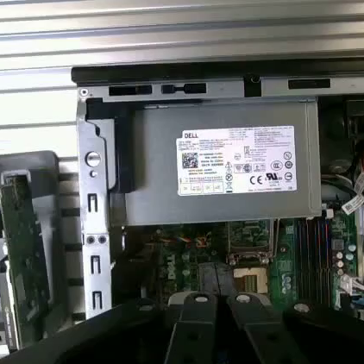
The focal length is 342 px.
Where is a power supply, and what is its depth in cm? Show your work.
Location: (216, 175)
Endpoints: (134, 164), (319, 154)
Span in pixels = √((319 - 134)² + (164 - 154)²) = 185 px
Physical span ≈ 12.1 cm
Depth = focal length × physical span / span in pixels = 342 × 12.1 / 185 = 22.4 cm
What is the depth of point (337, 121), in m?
0.375
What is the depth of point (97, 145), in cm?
20.6
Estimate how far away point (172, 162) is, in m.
0.222
